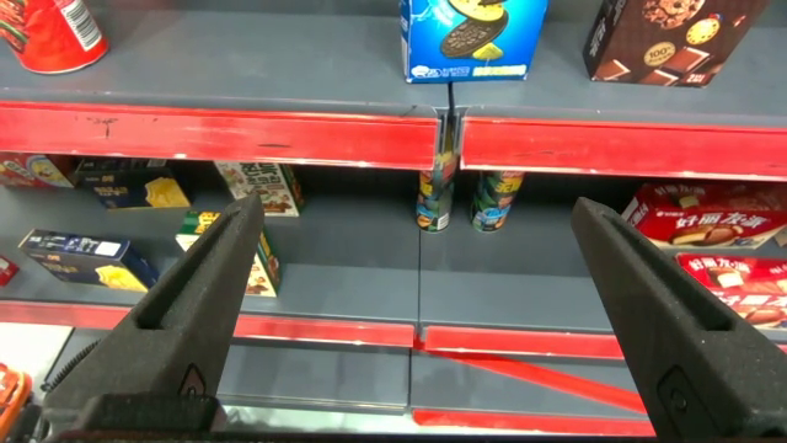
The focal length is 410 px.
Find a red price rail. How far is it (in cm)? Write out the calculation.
Position in the image: (221, 129)
Edges: (217, 159), (219, 109)
Size in the image = sqrt((219 - 217)**2 + (159 - 109)**2) = 50 px
Actual size ~ 4.1 cm
Depth = focal length * actual size / size in the image = 410 * 4.1 / 50 = 33.6 cm
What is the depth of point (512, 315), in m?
0.61
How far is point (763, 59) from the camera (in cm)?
34.2
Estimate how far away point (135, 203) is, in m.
0.73
